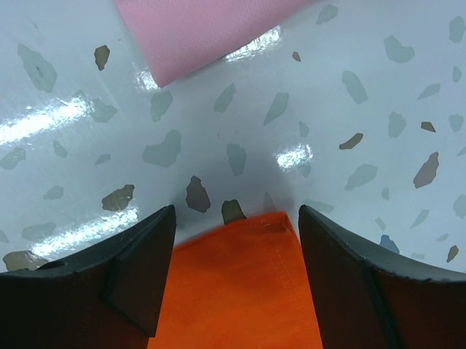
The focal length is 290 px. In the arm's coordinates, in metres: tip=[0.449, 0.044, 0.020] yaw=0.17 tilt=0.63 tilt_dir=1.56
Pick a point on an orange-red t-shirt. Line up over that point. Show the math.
Orange-red t-shirt: pixel (240, 298)
Going straight down, the gripper lands at: (234, 208)
Error right in the picture ~ 0.004 m
Error up in the picture ~ -0.061 m
Picture right, in the arm's axes = (cos(yaw), sin(yaw)) = (cos(0.17), sin(0.17)) = (0.986, 0.169)
Picture up, in the arm's axes = (-sin(yaw), cos(yaw)) = (-0.169, 0.986)
Move = error right * picture right + error up * picture up = 0.004 * (0.986, 0.169) + (-0.061) * (-0.169, 0.986) = (0.014, -0.059) m
Goal = tip + move = (0.449, 0.044) + (0.014, -0.059) = (0.463, -0.015) m
Length of the move = sqrt(0.014**2 + (-0.059)**2) = 0.061 m
Lined up already (within 0.02 m)? 0.061 >= 0.02, so no
